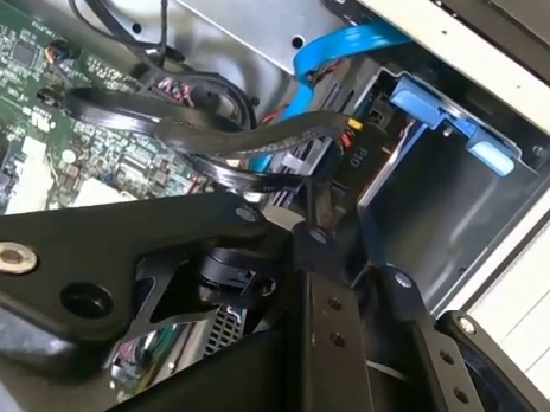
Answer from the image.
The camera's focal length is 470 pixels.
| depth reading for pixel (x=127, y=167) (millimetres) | 318 |
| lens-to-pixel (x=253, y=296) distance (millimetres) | 113 |
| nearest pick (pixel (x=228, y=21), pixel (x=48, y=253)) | pixel (x=48, y=253) |
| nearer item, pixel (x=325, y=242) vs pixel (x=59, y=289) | pixel (x=59, y=289) |
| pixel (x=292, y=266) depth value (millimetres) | 107 |
